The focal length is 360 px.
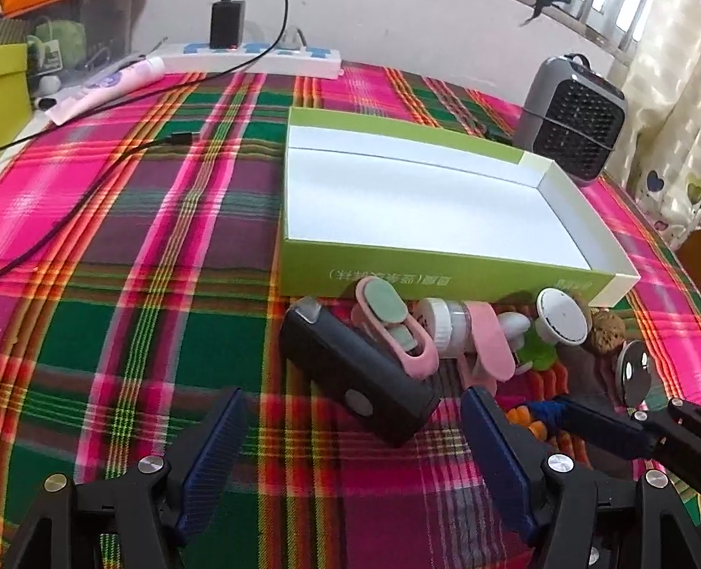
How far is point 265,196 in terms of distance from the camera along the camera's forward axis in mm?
215

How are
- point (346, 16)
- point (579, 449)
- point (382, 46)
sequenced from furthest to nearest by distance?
point (382, 46), point (346, 16), point (579, 449)

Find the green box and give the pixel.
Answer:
[431, 265]

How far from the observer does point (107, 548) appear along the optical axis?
8.0cm

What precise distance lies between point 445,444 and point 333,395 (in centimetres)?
5.2

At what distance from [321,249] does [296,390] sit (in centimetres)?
5.9

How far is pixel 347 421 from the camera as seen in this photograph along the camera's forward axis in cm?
13.6

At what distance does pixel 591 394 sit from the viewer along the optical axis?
0.544 feet

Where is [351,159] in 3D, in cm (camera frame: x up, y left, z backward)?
(9.4, -0.1, -26.2)

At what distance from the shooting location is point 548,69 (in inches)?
10.59

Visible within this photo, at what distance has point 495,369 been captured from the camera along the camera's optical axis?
138mm

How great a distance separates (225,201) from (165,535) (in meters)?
0.188

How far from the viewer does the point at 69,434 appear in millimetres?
103

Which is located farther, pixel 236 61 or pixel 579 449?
pixel 236 61

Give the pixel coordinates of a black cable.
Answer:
(60,232)

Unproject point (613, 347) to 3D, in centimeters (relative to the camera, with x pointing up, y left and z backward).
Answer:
(-3.6, -15.8, -17.2)

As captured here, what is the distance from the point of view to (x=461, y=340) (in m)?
0.149

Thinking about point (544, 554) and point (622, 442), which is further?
point (622, 442)

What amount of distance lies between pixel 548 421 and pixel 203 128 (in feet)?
1.027

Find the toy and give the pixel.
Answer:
(525,417)
